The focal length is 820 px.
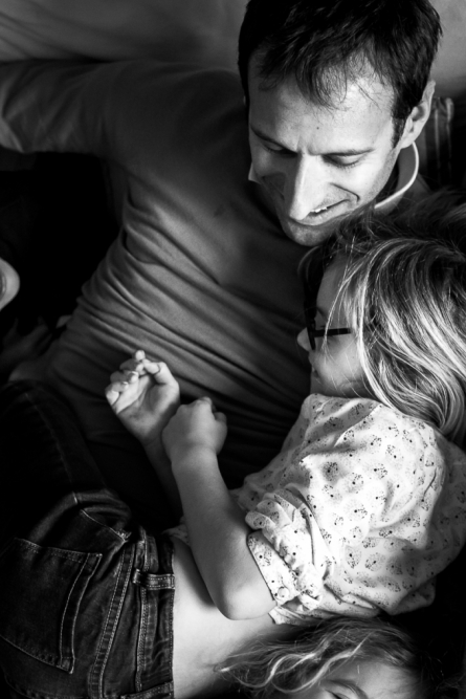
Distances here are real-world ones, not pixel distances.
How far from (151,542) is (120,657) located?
145 millimetres

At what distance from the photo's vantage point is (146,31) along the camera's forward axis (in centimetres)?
137

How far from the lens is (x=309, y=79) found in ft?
3.13

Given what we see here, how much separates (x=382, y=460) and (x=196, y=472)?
0.85ft

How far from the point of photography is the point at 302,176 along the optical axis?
1024 mm

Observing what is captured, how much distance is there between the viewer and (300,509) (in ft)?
3.01

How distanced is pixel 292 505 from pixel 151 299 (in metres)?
0.48

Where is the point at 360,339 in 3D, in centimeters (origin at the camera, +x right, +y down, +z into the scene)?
(16, -1, 102)

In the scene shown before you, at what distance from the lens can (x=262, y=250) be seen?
1.21 metres

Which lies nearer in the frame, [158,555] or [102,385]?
[158,555]

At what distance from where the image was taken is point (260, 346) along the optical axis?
1.23 metres

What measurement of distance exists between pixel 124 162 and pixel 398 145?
0.45m

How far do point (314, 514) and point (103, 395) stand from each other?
494 millimetres

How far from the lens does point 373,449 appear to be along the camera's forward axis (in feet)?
3.09

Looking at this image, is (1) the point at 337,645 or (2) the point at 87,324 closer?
(1) the point at 337,645

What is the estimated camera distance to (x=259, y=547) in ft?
3.01

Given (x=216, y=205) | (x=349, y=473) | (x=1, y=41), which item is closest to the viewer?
(x=349, y=473)

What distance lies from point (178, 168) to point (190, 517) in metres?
0.53

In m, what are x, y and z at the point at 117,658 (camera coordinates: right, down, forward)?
(-0.14, 0.37, 0.96)

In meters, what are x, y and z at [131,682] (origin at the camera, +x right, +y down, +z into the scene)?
(-0.12, 0.41, 0.97)

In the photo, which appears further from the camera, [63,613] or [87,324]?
[87,324]

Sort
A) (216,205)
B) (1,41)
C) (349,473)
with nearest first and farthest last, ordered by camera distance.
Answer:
(349,473) → (216,205) → (1,41)

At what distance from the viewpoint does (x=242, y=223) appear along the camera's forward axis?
3.99 ft
